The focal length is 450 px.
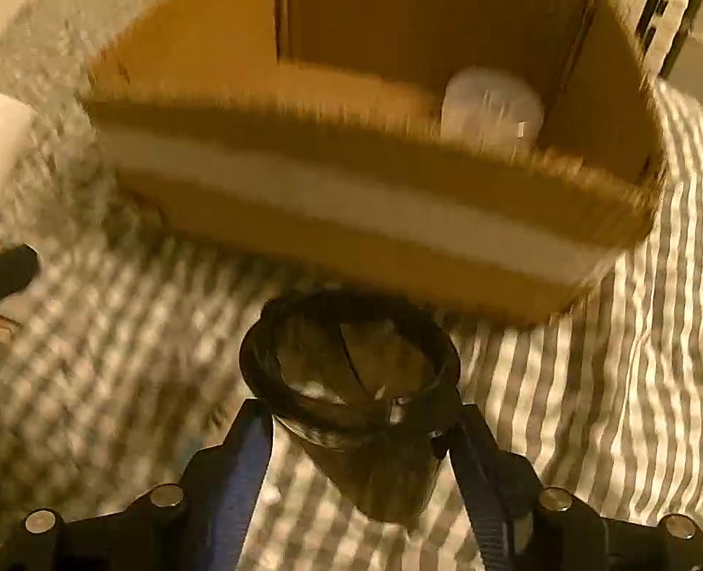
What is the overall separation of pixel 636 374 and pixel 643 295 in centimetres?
6.8

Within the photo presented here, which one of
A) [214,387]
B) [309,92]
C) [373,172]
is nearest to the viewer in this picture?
[373,172]

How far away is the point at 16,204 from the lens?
1.116ft

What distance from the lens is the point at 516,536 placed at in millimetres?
71

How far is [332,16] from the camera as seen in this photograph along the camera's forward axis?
1.086 ft

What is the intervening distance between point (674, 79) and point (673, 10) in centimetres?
31.7

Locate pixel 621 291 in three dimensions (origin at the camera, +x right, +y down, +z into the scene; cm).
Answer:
(20.4, 0.3, 29.1)

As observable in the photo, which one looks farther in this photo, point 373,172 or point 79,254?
point 79,254

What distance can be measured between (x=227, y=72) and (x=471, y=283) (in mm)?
250

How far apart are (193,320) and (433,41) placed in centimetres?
29.6

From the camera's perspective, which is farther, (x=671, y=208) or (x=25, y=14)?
(x=25, y=14)

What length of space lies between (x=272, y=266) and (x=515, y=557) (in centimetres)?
26.4

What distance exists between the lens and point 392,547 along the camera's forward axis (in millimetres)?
213

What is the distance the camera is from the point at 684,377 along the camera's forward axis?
0.26 metres

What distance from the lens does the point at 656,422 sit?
0.789 ft

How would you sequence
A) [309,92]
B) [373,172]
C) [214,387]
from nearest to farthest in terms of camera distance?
1. [373,172]
2. [214,387]
3. [309,92]

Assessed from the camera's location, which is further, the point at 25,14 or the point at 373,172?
the point at 25,14

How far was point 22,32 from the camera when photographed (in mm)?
467

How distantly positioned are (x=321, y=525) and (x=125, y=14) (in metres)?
0.67

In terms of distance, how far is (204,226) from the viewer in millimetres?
263

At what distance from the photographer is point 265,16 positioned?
1.091 ft

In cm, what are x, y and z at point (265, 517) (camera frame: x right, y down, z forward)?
(-4.8, 12.8, 21.7)

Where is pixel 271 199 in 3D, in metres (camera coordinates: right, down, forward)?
(-0.041, -0.044, 0.223)
